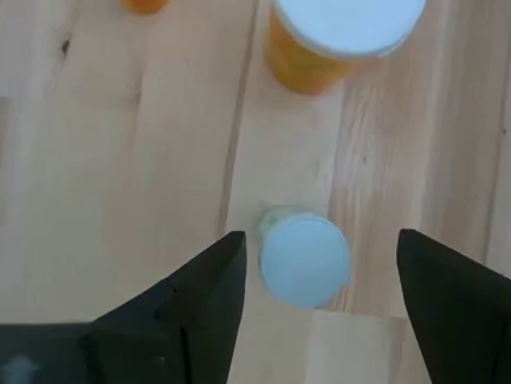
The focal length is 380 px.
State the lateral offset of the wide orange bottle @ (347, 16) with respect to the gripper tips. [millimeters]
Right 9 mm
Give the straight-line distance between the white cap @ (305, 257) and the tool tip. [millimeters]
5 mm
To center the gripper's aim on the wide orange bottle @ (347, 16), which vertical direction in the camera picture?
Up
